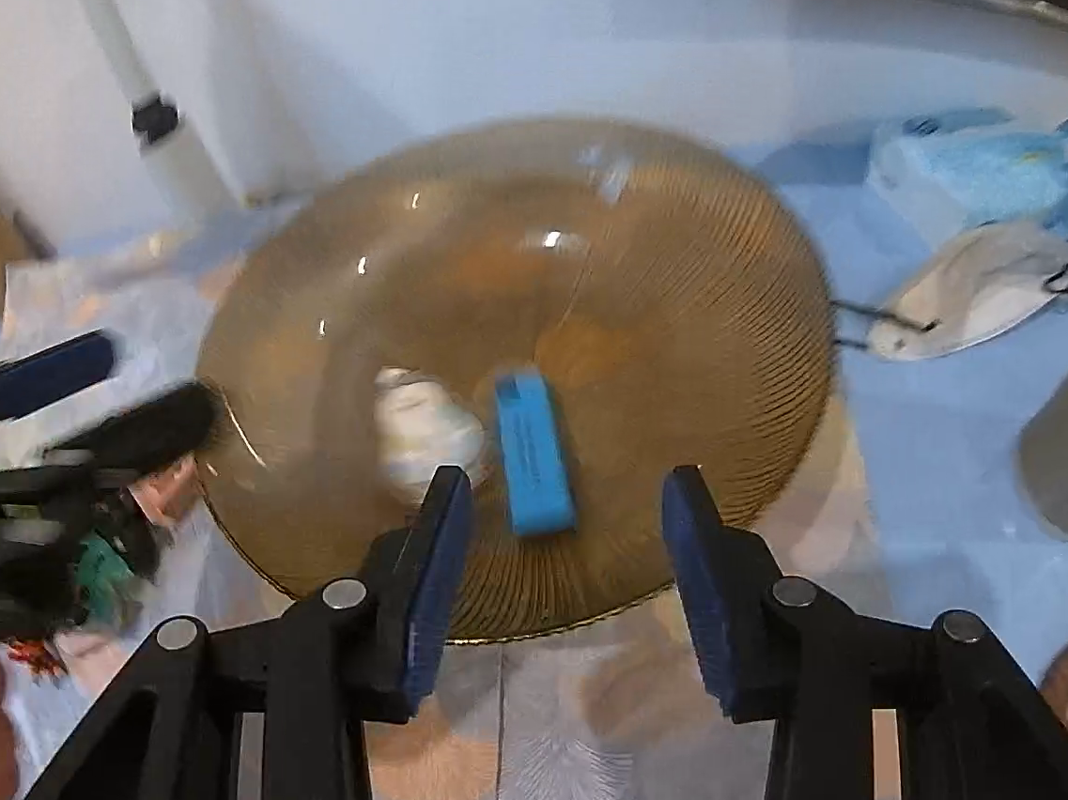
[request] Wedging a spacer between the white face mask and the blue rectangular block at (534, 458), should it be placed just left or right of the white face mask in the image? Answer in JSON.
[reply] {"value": "left"}
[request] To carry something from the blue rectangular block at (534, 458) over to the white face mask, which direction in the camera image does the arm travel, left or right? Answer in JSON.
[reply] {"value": "right"}
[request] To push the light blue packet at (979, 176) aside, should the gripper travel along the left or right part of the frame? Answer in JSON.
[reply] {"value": "right"}
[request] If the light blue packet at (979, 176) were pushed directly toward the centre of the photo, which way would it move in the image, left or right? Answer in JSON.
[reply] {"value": "left"}
